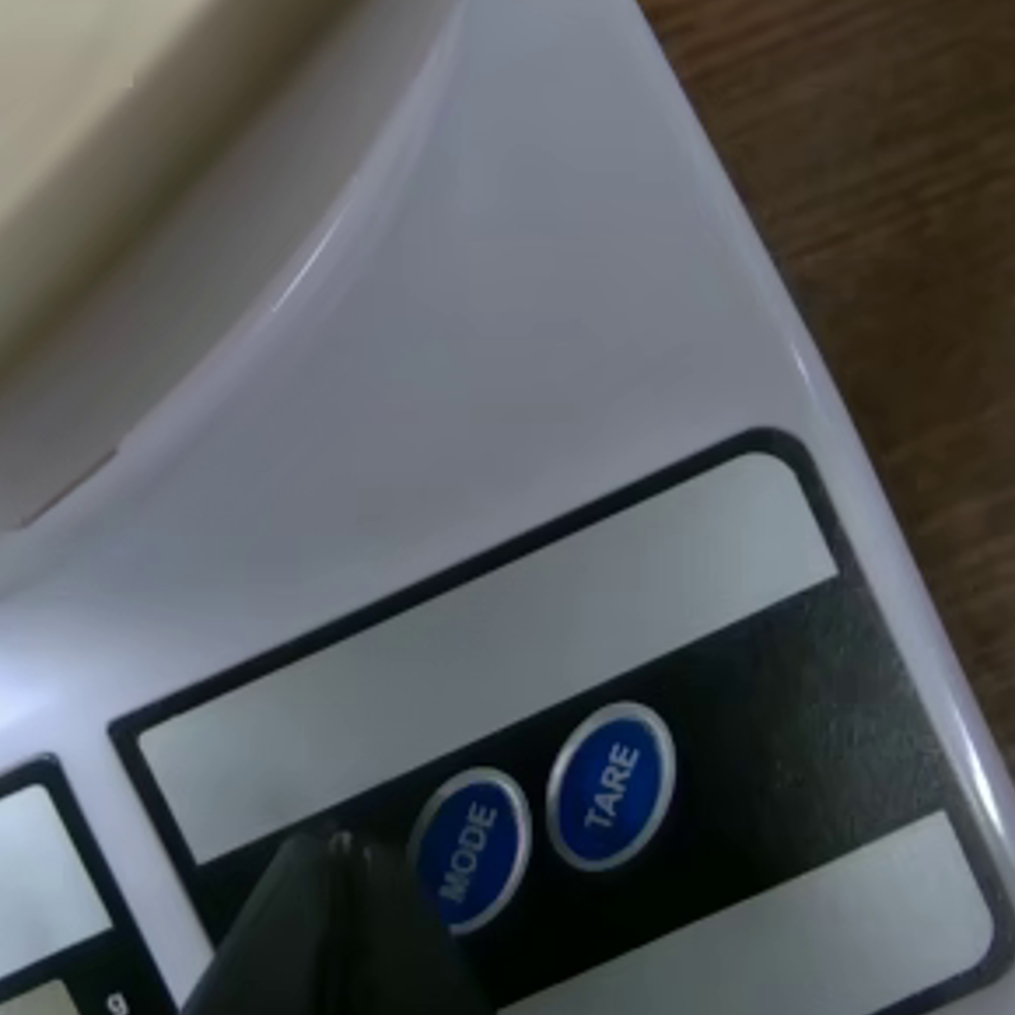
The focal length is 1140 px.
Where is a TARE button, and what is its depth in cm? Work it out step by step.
Position in the image: (617, 757)
Edges: (610, 705), (610, 866)
Size in pixels = 866 - 705 = 161 px
True size ~ 1.5 cm
Distance from the camera = focal length * true size / size in pixels = 1140 * 1.5 / 161 = 10.6 cm
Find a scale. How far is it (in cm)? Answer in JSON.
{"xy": [491, 614], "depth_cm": 10.3}
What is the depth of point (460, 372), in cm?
10.3
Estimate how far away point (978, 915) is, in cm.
10.3
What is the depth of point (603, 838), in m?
0.104
